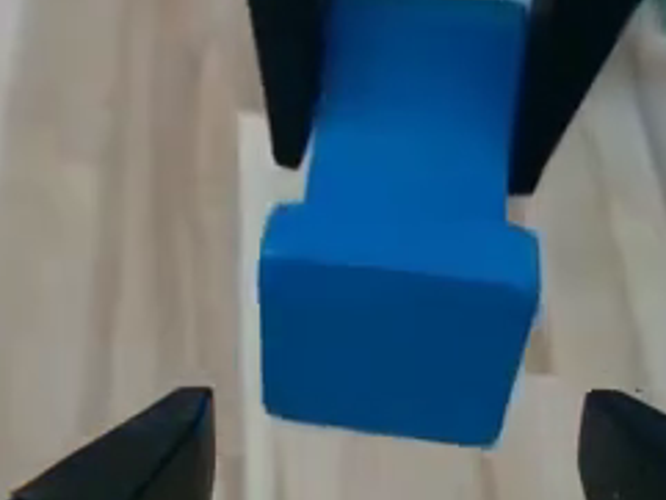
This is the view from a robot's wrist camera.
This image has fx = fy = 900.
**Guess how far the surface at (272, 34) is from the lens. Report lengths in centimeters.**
11.5 cm, roughly.

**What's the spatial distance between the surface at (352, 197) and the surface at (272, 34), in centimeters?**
They're about 2.6 cm apart.

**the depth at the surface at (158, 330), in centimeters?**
I'd say 30.2 cm.

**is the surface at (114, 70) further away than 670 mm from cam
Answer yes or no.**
no

